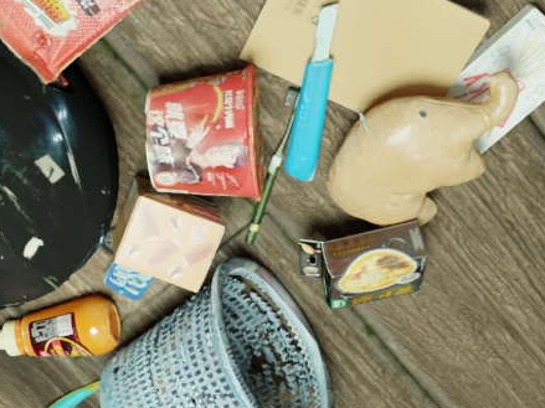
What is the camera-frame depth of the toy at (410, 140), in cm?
114.5
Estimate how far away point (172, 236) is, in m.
1.153
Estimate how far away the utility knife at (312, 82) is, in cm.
117.1
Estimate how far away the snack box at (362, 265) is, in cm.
122.4
